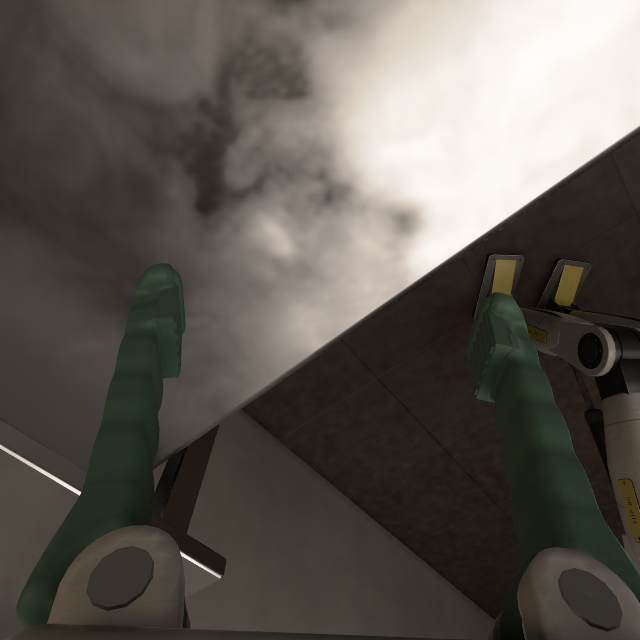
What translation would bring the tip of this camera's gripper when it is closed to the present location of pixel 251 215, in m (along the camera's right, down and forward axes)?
(-0.044, -0.056, 0.054)

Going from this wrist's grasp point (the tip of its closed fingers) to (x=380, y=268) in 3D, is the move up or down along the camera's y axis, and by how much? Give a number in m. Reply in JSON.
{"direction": "up", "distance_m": 0.028}

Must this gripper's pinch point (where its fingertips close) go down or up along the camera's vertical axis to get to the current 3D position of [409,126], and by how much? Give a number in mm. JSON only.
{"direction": "up", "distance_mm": 97}

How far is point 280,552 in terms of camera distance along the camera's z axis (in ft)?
3.984

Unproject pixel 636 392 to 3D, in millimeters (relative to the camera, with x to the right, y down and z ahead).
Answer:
(540, 124, 683)

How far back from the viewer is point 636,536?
2.036 feet

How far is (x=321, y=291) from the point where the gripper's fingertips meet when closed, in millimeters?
79

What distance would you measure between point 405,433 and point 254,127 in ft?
4.841

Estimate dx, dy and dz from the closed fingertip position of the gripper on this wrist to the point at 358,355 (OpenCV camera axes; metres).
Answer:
(0.126, 0.125, 1.183)

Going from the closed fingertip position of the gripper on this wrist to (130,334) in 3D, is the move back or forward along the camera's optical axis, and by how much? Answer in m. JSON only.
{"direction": "back", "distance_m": 0.050}

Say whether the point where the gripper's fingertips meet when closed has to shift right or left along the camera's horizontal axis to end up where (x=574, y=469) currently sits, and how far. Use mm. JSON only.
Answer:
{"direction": "right", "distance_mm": 55}

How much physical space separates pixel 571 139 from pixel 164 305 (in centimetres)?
22.0

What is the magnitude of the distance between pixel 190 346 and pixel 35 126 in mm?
148

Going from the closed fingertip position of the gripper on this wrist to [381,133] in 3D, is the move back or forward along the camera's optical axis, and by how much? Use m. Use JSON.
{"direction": "forward", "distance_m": 0.033}

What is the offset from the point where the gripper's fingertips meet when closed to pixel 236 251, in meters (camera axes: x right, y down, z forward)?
(-0.055, -0.037, 0.064)

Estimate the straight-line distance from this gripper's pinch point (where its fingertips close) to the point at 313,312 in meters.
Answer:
0.085

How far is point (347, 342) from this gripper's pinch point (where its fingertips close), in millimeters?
1164

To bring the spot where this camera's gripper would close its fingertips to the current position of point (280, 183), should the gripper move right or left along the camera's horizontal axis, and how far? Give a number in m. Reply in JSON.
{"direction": "left", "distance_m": 0.027}

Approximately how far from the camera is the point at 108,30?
0.188m

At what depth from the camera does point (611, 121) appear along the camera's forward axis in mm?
208
